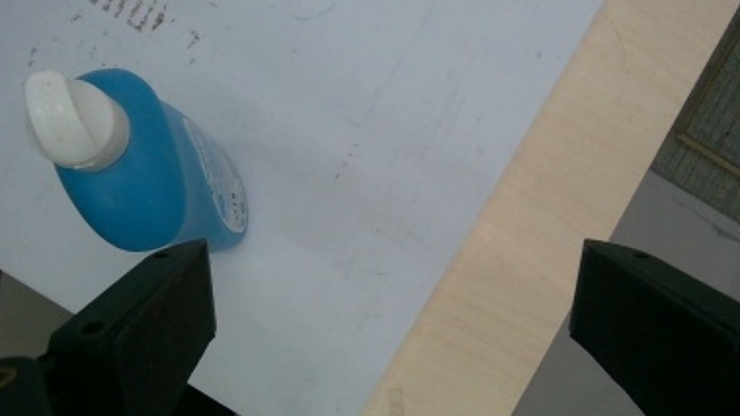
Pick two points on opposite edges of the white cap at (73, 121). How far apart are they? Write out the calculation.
Physical size: about 3.2 cm
Edge pixels: (59, 165), (86, 83)
Size in the image = sqrt((86 - 59)^2 + (165 - 83)^2) = 86 px
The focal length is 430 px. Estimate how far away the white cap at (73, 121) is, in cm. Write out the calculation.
Distance = focal length * physical size / size in the image = 430 * 3.2 / 86 = 16.0 cm
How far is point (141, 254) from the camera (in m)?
0.344
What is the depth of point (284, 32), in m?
0.355
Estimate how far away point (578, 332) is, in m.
0.097
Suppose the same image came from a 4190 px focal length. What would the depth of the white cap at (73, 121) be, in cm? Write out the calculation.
Distance = focal length * physical size / size in the image = 4190 * 3.2 / 86 = 155.9 cm
